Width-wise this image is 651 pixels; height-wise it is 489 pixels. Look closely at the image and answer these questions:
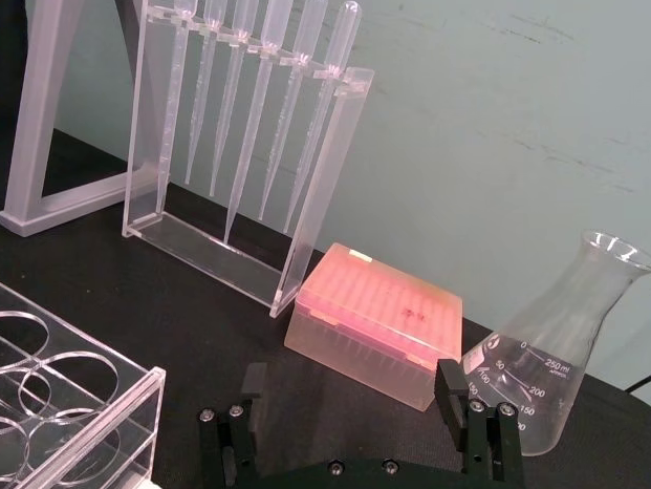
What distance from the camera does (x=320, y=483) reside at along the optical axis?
0.107 metres

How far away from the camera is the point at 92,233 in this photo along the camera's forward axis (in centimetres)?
34.3

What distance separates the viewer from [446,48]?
0.578 meters

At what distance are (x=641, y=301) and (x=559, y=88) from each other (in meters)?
0.346

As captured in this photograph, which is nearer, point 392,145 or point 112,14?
point 392,145

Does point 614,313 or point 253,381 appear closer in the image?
point 253,381

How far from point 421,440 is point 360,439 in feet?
0.144

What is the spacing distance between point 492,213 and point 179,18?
0.528 m

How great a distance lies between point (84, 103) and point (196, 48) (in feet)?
0.952

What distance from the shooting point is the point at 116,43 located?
742 mm

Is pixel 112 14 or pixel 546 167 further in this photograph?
pixel 112 14

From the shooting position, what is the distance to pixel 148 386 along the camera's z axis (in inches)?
5.75

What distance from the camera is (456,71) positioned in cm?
58.4

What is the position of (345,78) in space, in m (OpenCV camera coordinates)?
(0.012, -0.101, 0.251)

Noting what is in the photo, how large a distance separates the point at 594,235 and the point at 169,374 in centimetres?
28.1

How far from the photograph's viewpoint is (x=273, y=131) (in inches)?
28.43

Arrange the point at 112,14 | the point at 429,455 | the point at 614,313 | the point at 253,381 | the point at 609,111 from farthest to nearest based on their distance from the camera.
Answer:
1. the point at 112,14
2. the point at 614,313
3. the point at 609,111
4. the point at 429,455
5. the point at 253,381

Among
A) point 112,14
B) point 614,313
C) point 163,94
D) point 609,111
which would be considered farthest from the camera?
point 112,14

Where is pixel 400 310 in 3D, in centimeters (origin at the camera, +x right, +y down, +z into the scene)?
(5.3, 4.6, 28.9)

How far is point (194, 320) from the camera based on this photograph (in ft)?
0.969

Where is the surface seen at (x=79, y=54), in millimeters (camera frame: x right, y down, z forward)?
(-465, -360, 769)

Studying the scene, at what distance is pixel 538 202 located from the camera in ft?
2.029

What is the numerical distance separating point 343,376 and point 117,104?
74.5 centimetres
